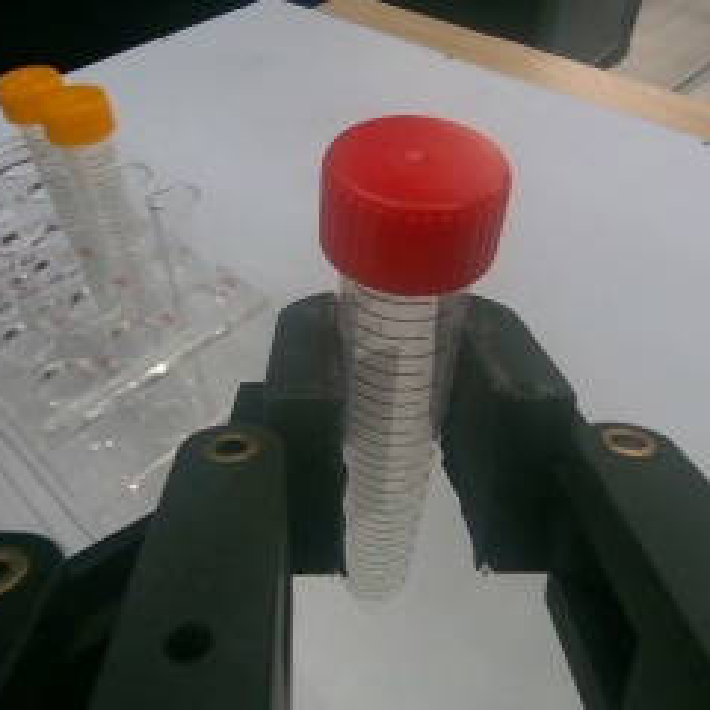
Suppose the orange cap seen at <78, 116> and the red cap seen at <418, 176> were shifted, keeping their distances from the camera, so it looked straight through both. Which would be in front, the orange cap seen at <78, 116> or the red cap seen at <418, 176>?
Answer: the red cap
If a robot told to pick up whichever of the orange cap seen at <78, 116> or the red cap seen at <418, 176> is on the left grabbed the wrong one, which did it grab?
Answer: the red cap
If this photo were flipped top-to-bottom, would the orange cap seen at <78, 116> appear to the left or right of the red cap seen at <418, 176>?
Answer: left
